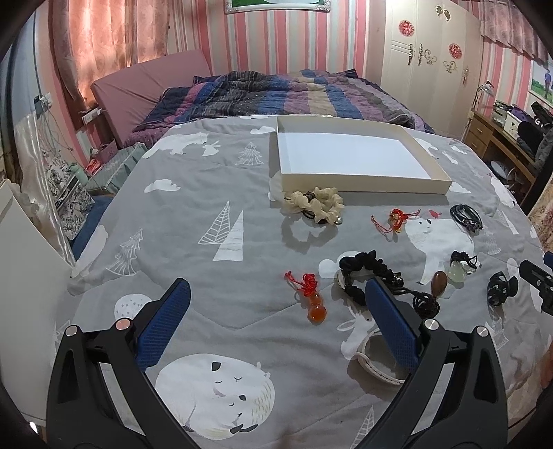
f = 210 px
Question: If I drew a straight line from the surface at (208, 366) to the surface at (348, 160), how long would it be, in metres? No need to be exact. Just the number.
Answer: 0.39

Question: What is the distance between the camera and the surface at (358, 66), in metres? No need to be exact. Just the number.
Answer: 2.22

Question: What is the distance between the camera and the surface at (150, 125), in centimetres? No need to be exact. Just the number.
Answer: 120

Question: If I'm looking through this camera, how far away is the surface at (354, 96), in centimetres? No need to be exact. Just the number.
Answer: 142

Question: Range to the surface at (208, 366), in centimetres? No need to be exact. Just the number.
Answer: 16

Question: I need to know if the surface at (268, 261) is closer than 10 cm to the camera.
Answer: No

